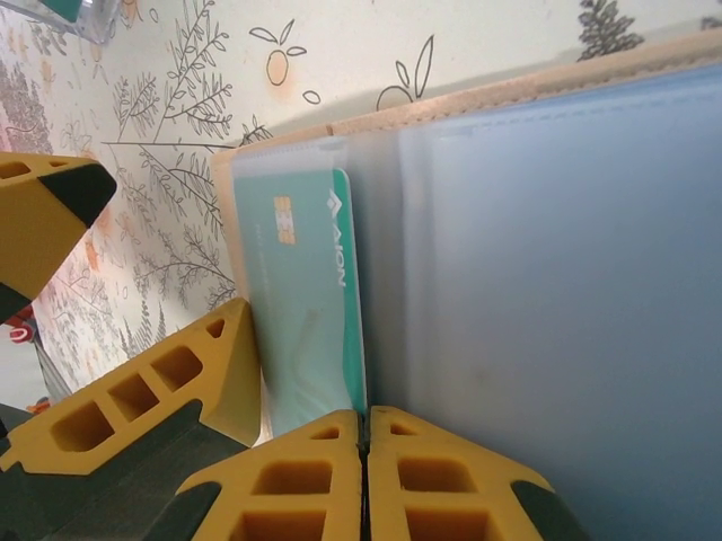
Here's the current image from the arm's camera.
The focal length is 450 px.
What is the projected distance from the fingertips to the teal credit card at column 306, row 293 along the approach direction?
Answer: 0.024 m.
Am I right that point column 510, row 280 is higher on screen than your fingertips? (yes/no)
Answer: Yes.
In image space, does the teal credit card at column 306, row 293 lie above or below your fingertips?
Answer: Above.
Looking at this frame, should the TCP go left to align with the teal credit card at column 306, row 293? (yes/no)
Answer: Yes.
